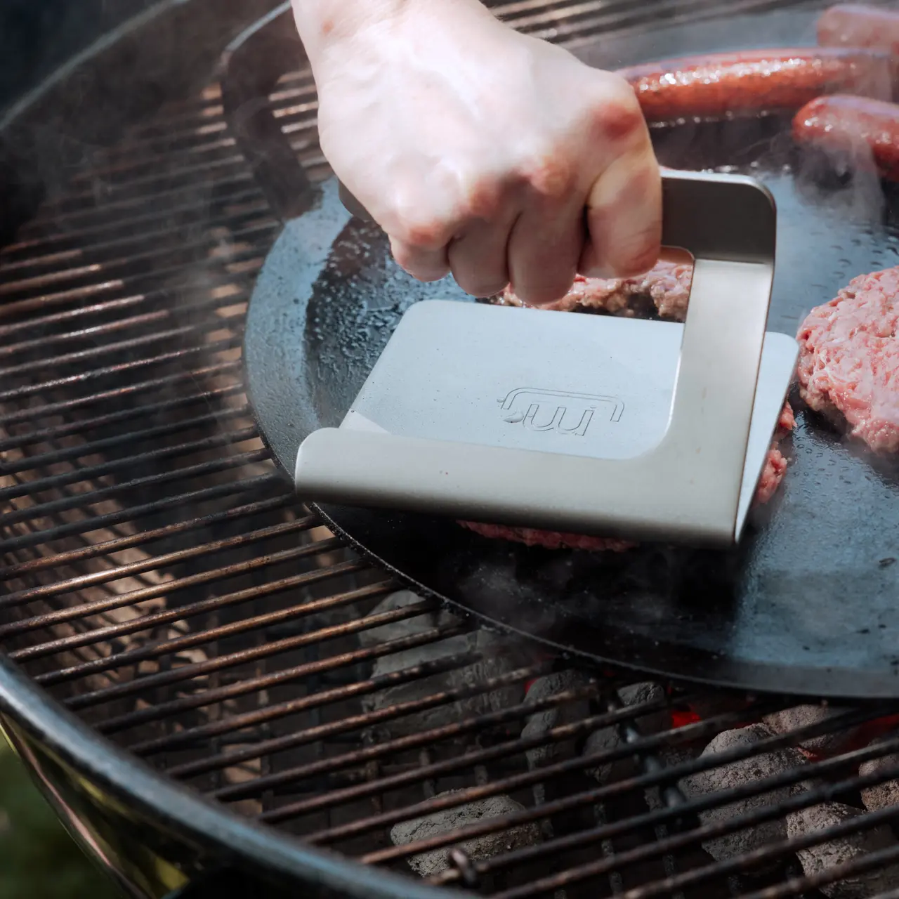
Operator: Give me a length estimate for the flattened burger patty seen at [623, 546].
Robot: 4.2 in
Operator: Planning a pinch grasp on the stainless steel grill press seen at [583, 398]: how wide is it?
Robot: 5.5 in
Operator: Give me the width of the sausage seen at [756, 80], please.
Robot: 1.1 in
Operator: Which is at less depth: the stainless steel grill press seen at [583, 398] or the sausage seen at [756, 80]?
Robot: The stainless steel grill press
